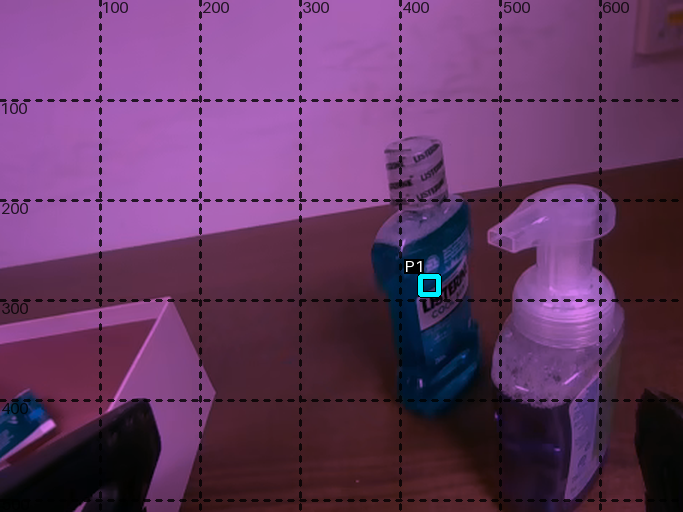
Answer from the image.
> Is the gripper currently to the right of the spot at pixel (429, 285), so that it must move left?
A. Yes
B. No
B. No
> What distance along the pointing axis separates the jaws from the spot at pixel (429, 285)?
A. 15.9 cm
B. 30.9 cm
A. 15.9 cm
